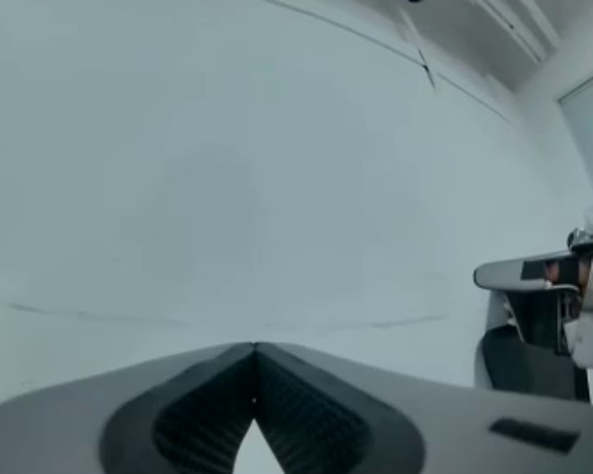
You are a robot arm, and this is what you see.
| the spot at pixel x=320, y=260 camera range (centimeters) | 57.6 |
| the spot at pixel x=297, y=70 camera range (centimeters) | 70.7 |
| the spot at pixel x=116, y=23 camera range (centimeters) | 48.7 |
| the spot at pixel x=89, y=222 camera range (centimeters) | 38.7 |
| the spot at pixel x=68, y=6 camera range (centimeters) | 42.9 |
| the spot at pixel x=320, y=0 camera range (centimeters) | 96.6 |
